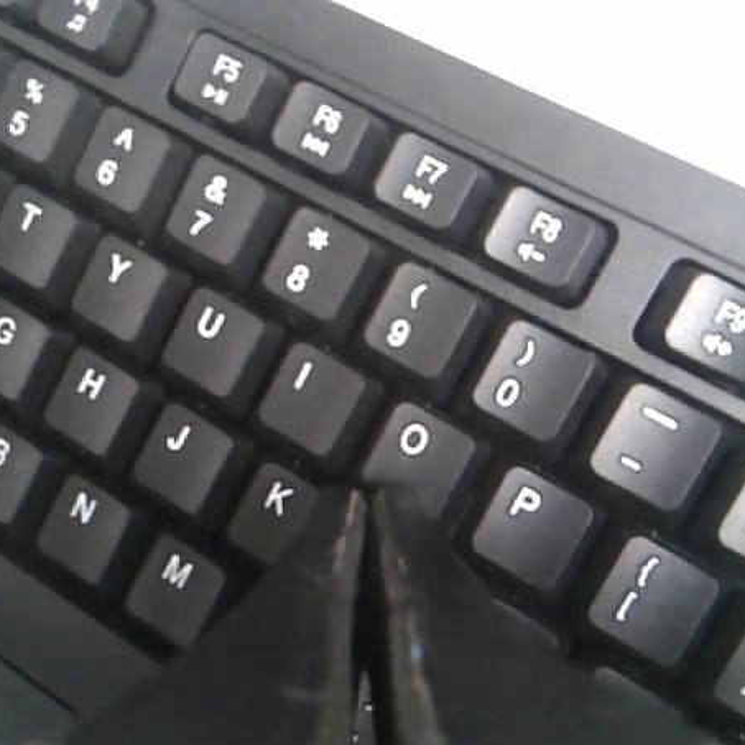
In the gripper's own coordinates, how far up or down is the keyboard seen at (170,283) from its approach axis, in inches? 1.5 up
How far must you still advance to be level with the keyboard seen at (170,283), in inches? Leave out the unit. 1.2
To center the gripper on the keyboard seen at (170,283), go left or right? left
